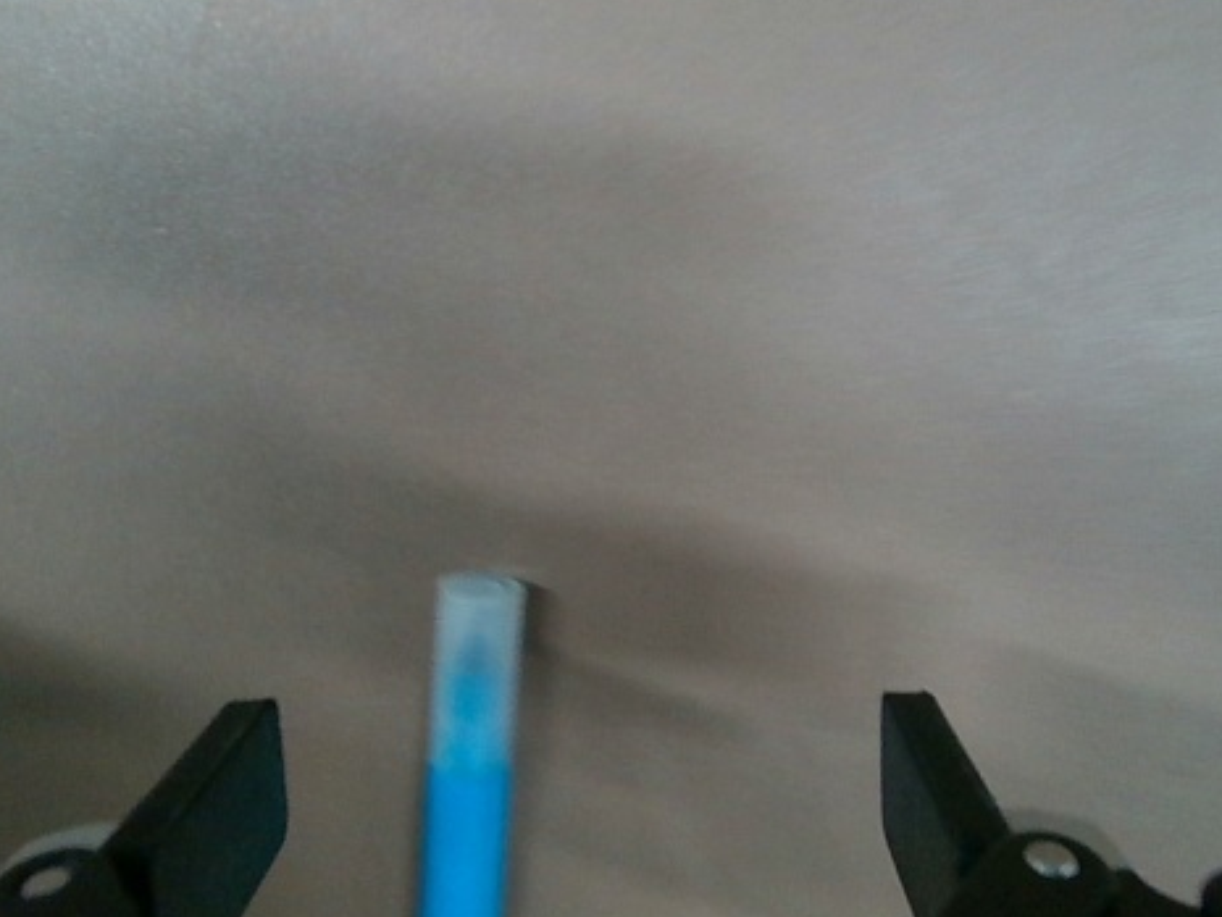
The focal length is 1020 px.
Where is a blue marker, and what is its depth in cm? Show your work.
Position in the image: (476, 621)
Opposite edges: (428, 769), (509, 775)
Apparent span = sqrt((509 - 428)**2 + (775 - 769)**2) = 81 px
Real span ~ 1.5 cm
Distance from the camera = focal length * real span / apparent span = 1020 * 1.5 / 81 = 18.9 cm
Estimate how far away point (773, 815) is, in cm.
19.4
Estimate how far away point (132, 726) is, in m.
0.205
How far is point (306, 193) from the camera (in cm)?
18.9
